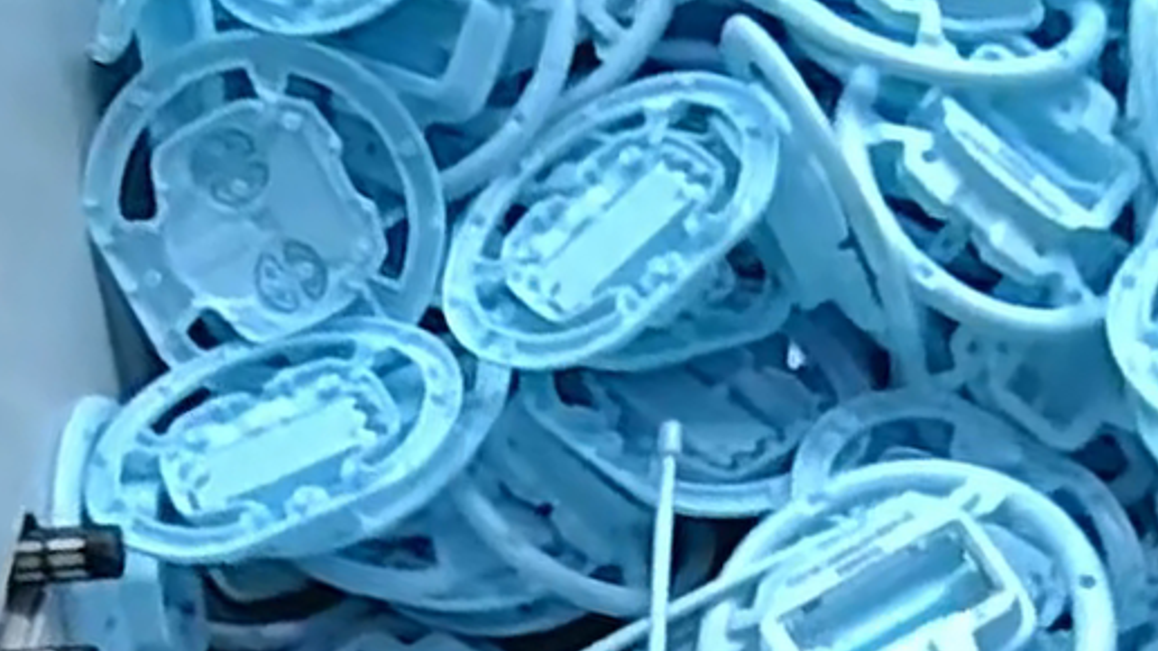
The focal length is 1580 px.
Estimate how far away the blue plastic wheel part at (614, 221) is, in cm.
45.6
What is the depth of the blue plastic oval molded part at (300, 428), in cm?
45.2
